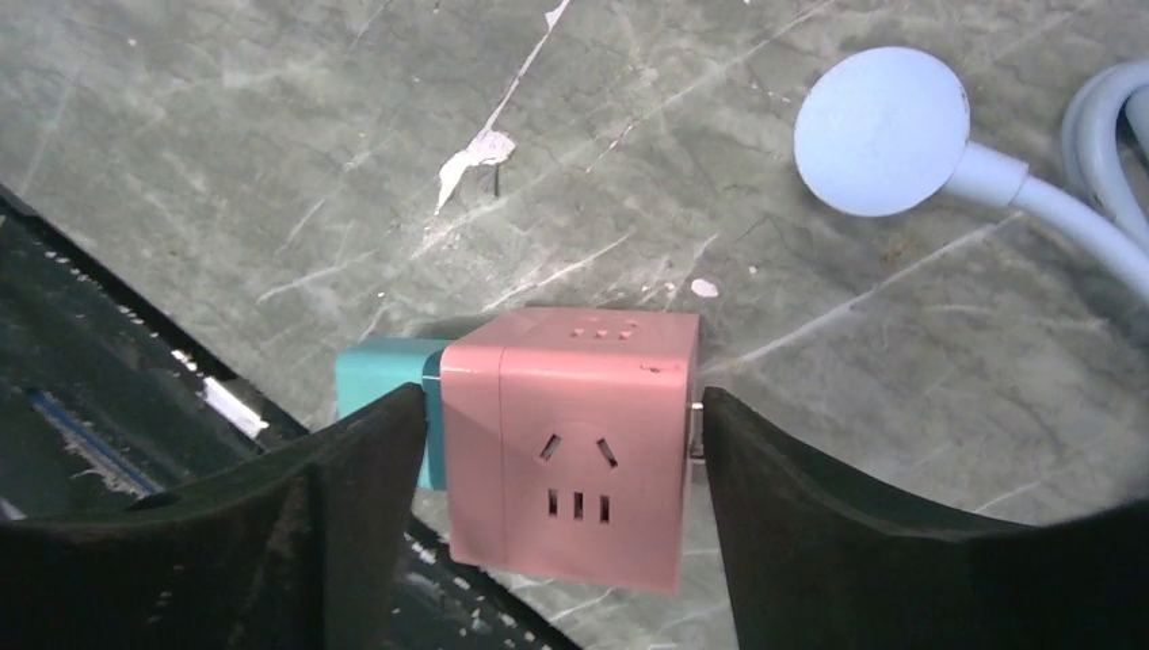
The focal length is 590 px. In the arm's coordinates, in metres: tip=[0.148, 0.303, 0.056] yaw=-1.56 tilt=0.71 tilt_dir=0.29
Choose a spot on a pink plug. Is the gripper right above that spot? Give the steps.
Pink plug: at (568, 379)
Where the gripper would land: (562, 396)
Offset right in the picture ≈ 0.006 m
Offset up in the picture ≈ 0.009 m
Picture right, in the arm's axes = (cos(yaw), sin(yaw)) = (cos(-1.56), sin(-1.56)) = (0.011, -1.000)
Picture up, in the arm's axes = (-sin(yaw), cos(yaw)) = (1.000, 0.011)
Move = offset right × picture right + offset up × picture up = 0.006 × (0.011, -1.000) + 0.009 × (1.000, 0.011) = (0.009, -0.006) m
Target = tip + move = (0.148, 0.303) + (0.009, -0.006) = (0.157, 0.297) m
Length of the move = √(0.009² + (-0.006)²) = 0.011 m
Lined up (within 0.02 m)? 0.011 < 0.02, so yes
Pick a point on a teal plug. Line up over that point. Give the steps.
Teal plug: at (385, 364)
Where the gripper would land: (562, 396)
Offset right in the picture ≈ -0.054 m
Offset up in the picture ≈ 0.003 m
Picture right, in the arm's axes = (cos(yaw), sin(yaw)) = (cos(-1.56), sin(-1.56)) = (0.011, -1.000)
Picture up, in the arm's axes = (-sin(yaw), cos(yaw)) = (1.000, 0.011)
Move = offset right × picture right + offset up × picture up = -0.054 × (0.011, -1.000) + 0.003 × (1.000, 0.011) = (0.002, 0.054) m
Target = tip + move = (0.148, 0.303) + (0.002, 0.054) = (0.150, 0.357) m
Length of the move = √(0.002² + 0.054²) = 0.054 m
Lined up already (within 0.02 m)? 0.054 ≥ 0.02, so no
